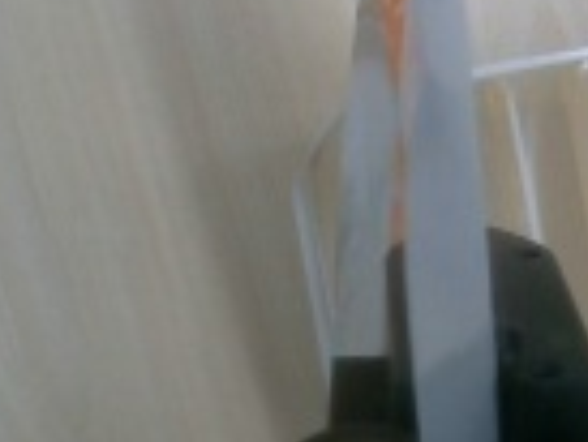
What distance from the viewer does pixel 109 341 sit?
12.95 inches

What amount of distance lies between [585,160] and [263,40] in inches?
4.52

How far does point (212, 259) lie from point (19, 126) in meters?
0.079

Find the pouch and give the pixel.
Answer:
(414,130)

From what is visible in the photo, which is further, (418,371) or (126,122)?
(126,122)

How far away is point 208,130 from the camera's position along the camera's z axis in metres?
0.322

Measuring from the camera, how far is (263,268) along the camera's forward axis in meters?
0.324

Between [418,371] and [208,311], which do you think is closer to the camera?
[418,371]

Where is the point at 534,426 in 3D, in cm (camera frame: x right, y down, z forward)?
(2.1, 1.8, 7.9)

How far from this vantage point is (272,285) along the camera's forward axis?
0.324 m

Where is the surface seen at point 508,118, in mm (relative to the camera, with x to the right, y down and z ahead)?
(68, -32, 290)

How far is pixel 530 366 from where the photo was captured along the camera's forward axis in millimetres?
82

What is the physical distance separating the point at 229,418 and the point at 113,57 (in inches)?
5.11

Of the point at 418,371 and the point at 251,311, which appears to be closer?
the point at 418,371

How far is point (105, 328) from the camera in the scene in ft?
1.079

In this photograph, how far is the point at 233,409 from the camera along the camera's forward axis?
328 mm

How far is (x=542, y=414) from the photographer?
0.079 metres

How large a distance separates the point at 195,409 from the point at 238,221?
6.8 centimetres
